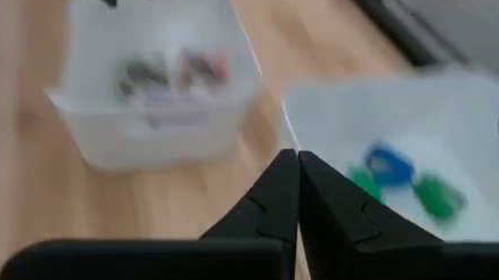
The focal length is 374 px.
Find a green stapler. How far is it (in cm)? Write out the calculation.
Location: (431, 196)
Edges: (425, 209), (449, 184)
Apparent span = √((449 - 425)² + (209 - 184)²) = 35 px
Physical span ≈ 2.7 cm
Depth = focal length · physical span / apparent span = 374 · 2.7 / 35 = 28.9 cm
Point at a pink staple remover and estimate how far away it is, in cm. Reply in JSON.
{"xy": [202, 67], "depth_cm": 36.6}
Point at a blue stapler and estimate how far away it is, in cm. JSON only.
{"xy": [388, 165], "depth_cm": 30.8}
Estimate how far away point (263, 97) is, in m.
0.361
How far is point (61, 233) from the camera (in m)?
0.246
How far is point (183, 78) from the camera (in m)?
0.351
